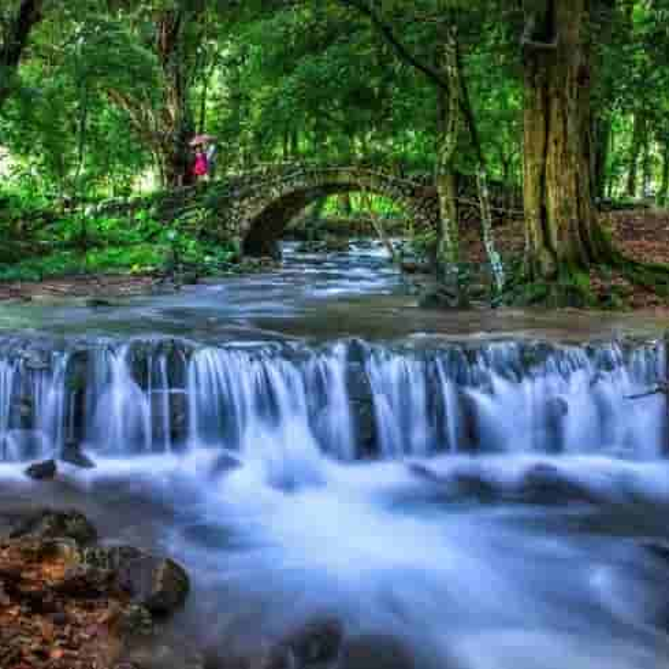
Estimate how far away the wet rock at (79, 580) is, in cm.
443.8
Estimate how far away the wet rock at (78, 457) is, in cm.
751.2
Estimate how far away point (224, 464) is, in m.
7.688
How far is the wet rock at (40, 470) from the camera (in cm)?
704.7
